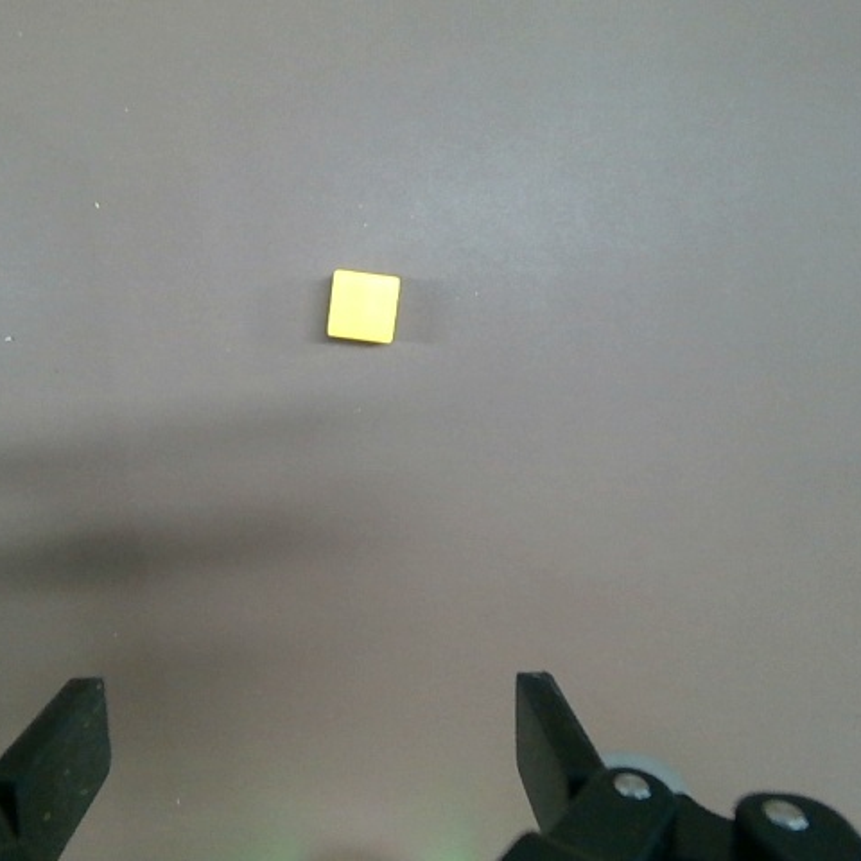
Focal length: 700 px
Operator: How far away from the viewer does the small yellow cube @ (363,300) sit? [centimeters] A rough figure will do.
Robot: 54 centimeters.
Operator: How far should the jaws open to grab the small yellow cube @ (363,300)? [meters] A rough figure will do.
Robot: 0.05 meters.
